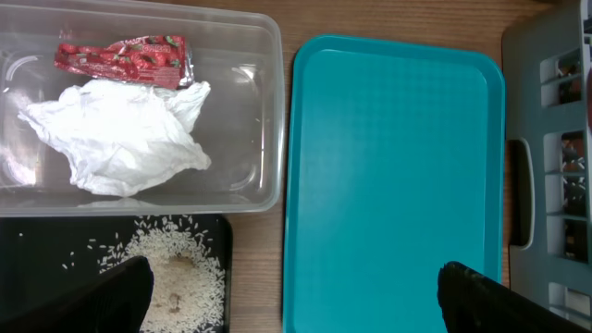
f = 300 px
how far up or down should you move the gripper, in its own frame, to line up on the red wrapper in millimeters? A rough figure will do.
The red wrapper is 37 millimetres up.
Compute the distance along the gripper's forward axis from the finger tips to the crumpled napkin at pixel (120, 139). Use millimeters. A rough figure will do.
Estimated 235 millimetres.
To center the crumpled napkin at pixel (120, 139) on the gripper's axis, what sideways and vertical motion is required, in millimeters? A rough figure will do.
Move the gripper 192 millimetres left and 44 millimetres down.
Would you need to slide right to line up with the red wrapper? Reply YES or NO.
NO.
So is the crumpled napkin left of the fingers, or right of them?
Left, judging by the image.
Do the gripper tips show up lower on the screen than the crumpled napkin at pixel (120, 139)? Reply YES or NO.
YES.
